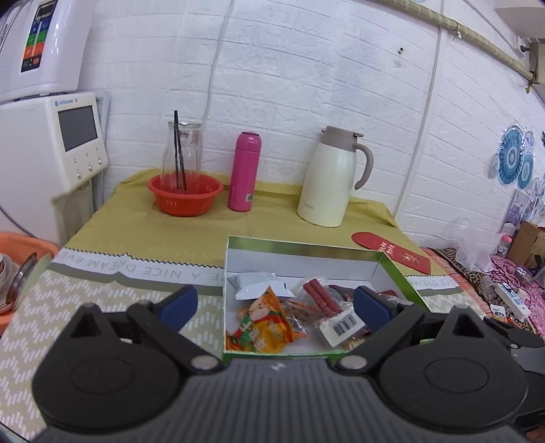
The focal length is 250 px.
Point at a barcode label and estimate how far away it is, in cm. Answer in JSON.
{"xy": [342, 327], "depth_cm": 26.7}
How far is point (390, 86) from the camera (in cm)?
62.9
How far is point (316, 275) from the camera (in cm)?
42.6
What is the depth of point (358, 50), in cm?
56.8
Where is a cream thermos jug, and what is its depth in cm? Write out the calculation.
Location: (328, 177)
Endpoints: (318, 225), (354, 131)
Size in the image = sqrt((354 - 318)**2 + (225 - 131)**2) = 101 px
Actual size ~ 25.7 cm
Distance from the camera = focal length * actual size / size in the image = 250 * 25.7 / 101 = 63.6 cm
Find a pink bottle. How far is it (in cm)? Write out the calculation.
Location: (244, 172)
Endpoints: (238, 211), (250, 131)
Size in the image = sqrt((250 - 238)**2 + (211 - 131)**2) = 81 px
Actual size ~ 19.8 cm
Distance from the camera = focal length * actual size / size in the image = 250 * 19.8 / 81 = 61.1 cm
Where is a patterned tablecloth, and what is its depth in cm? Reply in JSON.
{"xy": [102, 296], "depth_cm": 27.6}
